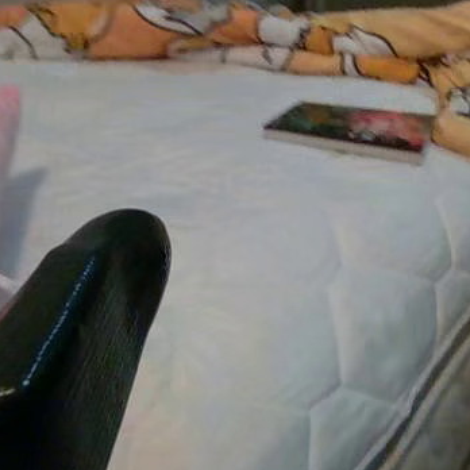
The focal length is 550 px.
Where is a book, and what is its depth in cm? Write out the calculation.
Location: (357, 130)
Endpoints: (276, 117), (427, 140)
Apparent size = √((427 − 276)² + (140 − 117)²) = 153 px
Physical size ≈ 20.2 cm
Depth = focal length × physical size / apparent size = 550 × 20.2 / 153 = 72.6 cm
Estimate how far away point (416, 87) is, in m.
0.885
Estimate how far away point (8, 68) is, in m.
1.008
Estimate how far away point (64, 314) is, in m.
0.066
